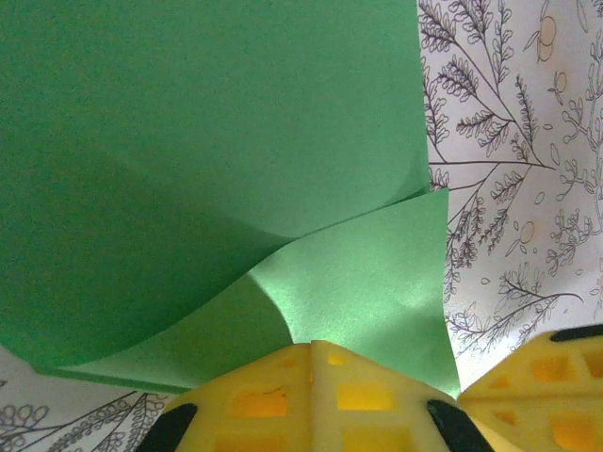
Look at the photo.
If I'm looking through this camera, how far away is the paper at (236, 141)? 7.3 cm
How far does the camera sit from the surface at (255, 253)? 8.0 cm
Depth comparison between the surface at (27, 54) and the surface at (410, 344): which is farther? The surface at (410, 344)
